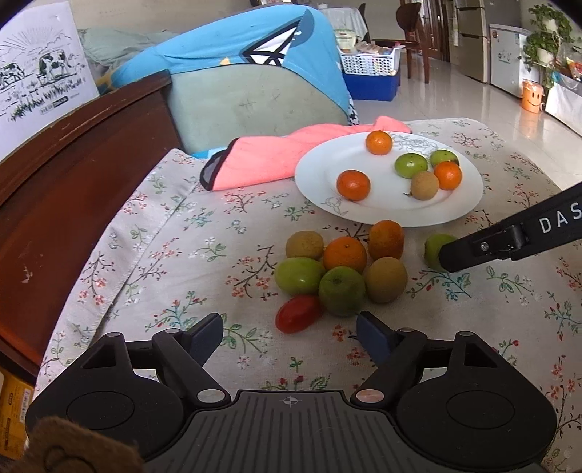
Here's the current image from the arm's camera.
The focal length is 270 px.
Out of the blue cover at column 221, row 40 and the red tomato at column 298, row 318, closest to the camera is the red tomato.
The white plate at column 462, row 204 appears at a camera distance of 20.8 centimetres.
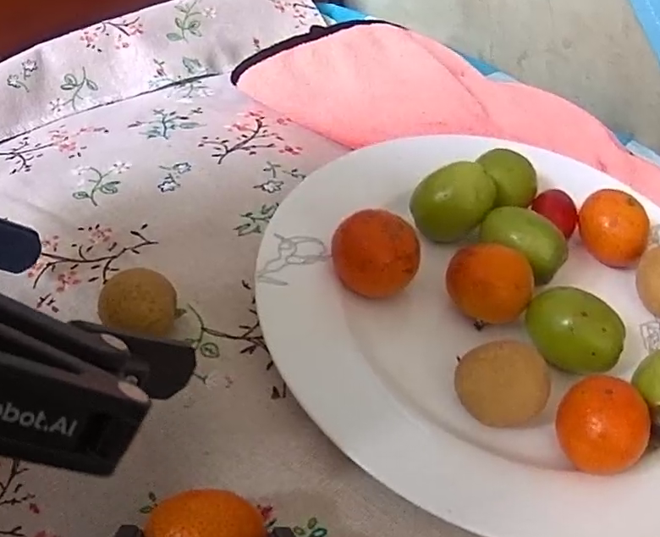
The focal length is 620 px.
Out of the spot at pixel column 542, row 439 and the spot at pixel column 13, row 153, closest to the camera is the spot at pixel column 542, row 439.
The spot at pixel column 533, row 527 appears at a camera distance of 15.7 centimetres.
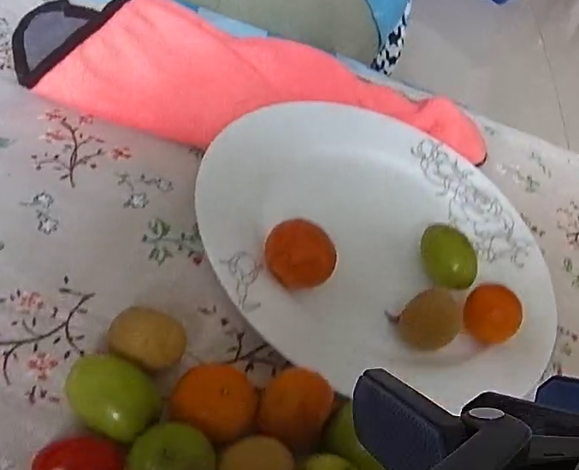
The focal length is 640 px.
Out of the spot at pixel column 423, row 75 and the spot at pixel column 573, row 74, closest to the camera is the spot at pixel column 423, row 75.
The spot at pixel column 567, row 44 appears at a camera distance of 172.9 centimetres.
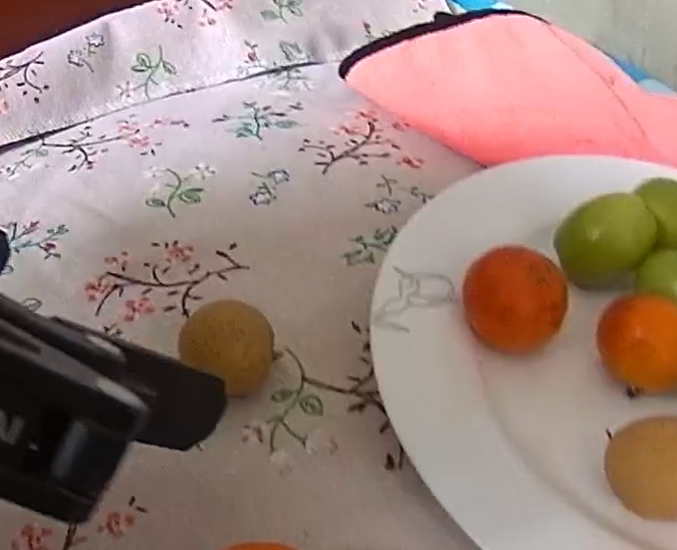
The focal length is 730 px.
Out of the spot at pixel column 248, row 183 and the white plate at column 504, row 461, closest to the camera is the white plate at column 504, row 461.
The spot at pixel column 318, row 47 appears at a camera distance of 40.3 centimetres.
